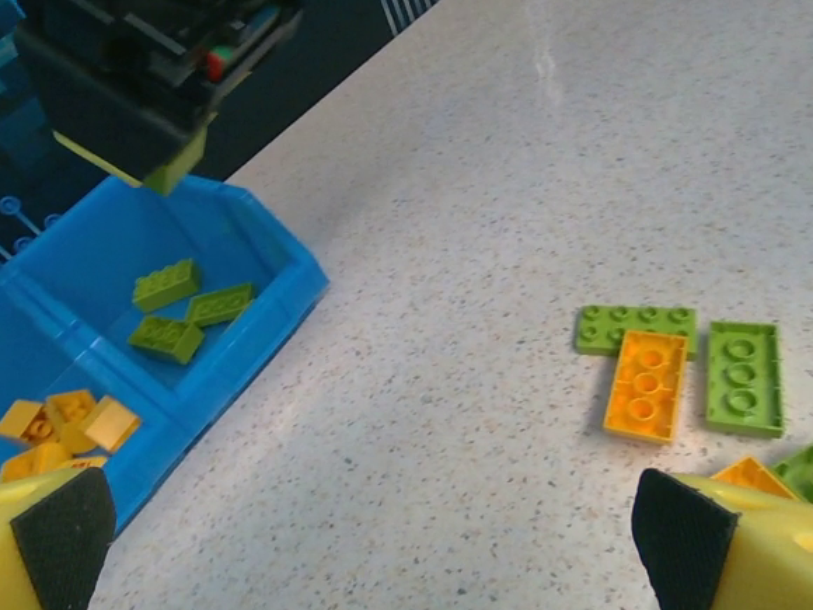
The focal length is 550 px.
Operator: If someone blew on the green brick at [743, 362] from the side facing away from the middle of the photo, which way would it drift in the image, right or left?
Robot: left
Operator: Which direction, left or right, do you sweep the green brick at [743, 362] to get it closer to the gripper, as the camera sees it?
Robot: left
